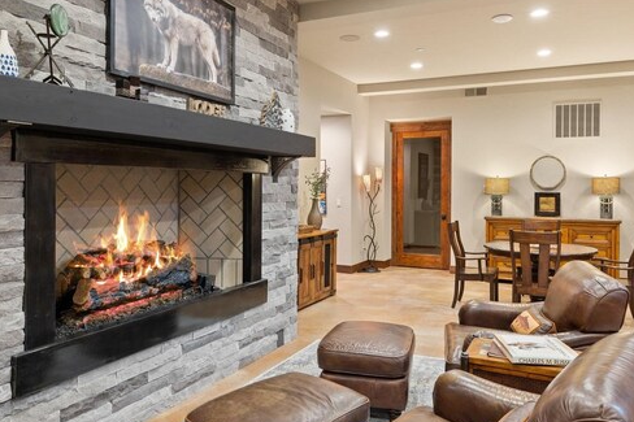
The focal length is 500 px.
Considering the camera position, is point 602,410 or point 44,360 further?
point 44,360

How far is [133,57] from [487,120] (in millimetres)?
6165

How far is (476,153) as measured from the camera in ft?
25.6

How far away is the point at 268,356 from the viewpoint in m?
4.02

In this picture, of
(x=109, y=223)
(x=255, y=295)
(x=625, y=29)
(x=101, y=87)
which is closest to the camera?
(x=101, y=87)

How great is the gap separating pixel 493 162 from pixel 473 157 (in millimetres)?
309

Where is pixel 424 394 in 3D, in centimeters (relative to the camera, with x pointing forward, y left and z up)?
(326, -69, -118)

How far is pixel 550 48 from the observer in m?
5.67

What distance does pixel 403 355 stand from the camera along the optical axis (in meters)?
2.83

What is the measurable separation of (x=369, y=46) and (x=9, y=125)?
4.41 m

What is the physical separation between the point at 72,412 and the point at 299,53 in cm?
468

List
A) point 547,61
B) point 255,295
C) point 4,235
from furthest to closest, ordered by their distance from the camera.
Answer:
point 547,61
point 255,295
point 4,235

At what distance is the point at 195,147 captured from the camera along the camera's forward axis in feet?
9.90

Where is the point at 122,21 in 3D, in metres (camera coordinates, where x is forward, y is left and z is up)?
(2.69, 1.04, 1.02)

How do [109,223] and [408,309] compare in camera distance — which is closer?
[109,223]

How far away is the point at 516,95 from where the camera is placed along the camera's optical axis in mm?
7476

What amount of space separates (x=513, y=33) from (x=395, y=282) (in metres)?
3.66

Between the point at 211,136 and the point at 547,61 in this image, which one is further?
the point at 547,61

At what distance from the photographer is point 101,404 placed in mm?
2620

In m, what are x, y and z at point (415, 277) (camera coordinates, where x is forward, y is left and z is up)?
(7.62, -1.49, -1.00)

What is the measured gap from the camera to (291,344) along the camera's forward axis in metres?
4.33

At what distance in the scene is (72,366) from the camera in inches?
94.5

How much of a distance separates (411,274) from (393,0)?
15.4 feet
